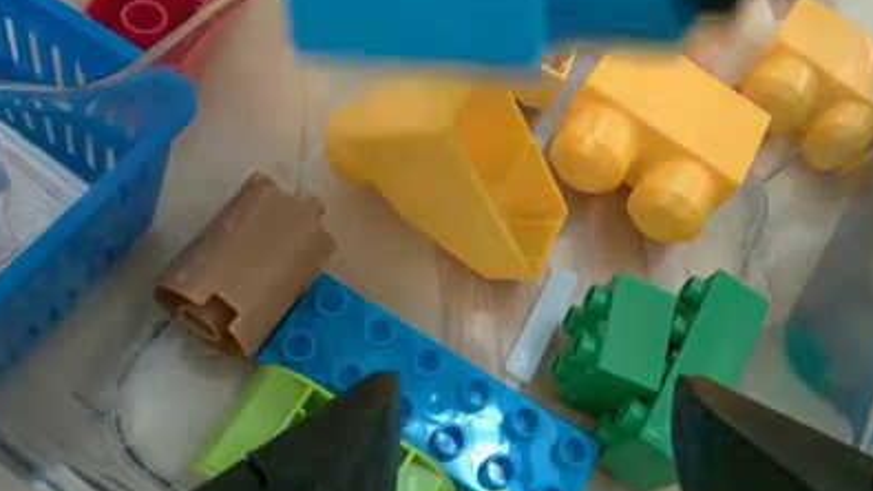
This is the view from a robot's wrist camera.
Prompt: does the blue brick at (518,456) fall within 4.7 centimeters of gripper tips
Response: No.

Prompt: does the green brick at (723,308) fall within 31 centimeters of gripper tips
Response: Yes.

